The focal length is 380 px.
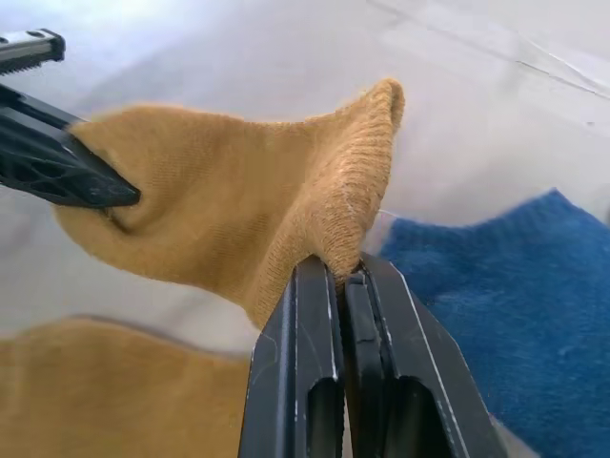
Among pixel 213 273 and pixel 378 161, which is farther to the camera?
pixel 213 273

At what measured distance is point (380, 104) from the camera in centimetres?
10.8

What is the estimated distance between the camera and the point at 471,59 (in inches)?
9.17

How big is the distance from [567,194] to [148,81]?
0.833 feet

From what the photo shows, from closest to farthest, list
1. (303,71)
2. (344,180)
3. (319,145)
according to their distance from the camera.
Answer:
(344,180), (319,145), (303,71)

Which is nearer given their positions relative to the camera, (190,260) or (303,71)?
(190,260)

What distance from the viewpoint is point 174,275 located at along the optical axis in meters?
0.146

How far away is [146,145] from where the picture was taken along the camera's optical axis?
0.453ft

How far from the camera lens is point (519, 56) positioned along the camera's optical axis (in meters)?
0.230

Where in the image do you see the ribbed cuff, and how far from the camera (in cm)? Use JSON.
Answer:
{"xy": [357, 182], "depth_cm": 8.9}

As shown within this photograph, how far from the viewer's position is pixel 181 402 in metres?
0.142

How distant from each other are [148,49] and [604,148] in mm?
290

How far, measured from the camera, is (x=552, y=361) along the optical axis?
4.99 inches

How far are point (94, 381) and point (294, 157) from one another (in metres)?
0.119

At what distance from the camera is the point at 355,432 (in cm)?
6.5

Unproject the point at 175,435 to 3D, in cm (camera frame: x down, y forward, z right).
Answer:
(7.6, 13.6, -4.5)

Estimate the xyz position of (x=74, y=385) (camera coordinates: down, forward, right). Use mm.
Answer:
(63, 149, -91)

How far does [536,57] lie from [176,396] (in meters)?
0.270
